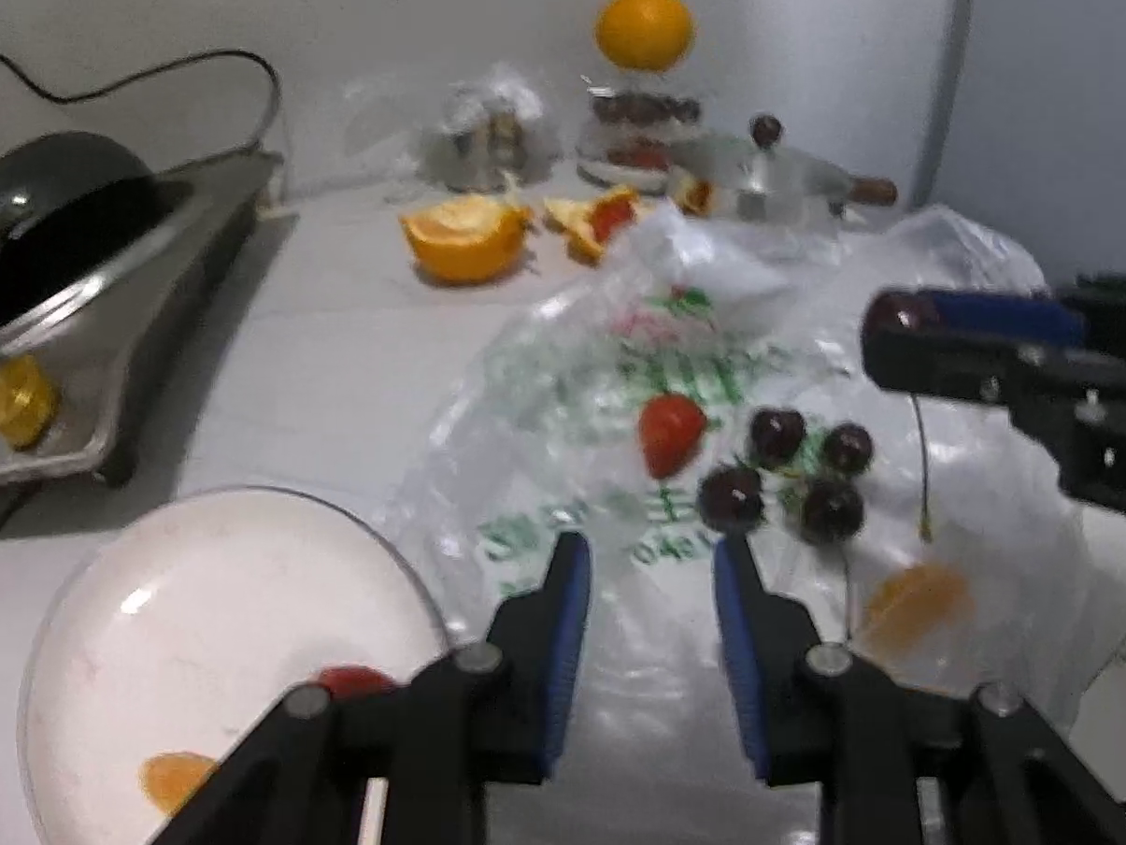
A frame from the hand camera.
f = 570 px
Query: To pick up the strawberry @ 672,435, how wide is it across?
Result: 0.030 m wide.
Query: Which one's nearer, the white plate @ 212,620 or the strawberry @ 672,435?
Result: Closer: the white plate
